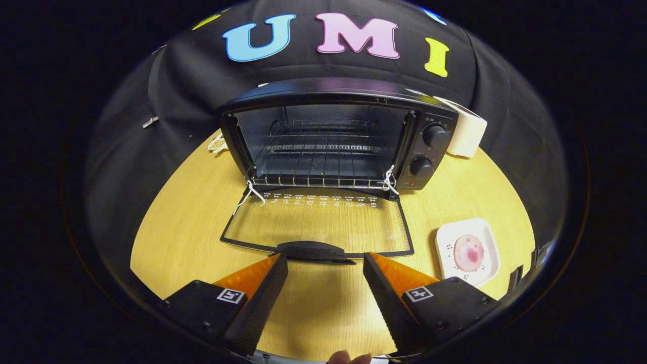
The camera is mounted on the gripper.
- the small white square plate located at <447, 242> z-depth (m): 0.211
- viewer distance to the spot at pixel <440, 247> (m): 0.204
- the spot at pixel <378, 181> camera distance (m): 0.246
